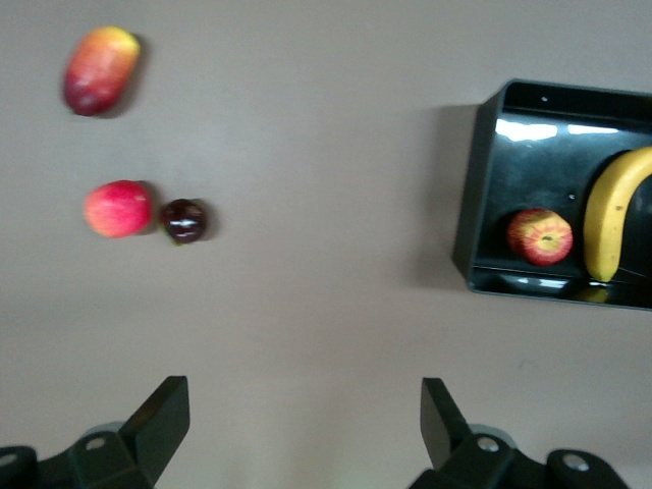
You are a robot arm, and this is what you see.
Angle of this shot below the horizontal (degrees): 78
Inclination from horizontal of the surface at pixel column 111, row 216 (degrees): 14
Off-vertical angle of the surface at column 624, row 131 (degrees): 90
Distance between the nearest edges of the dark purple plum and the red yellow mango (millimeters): 139
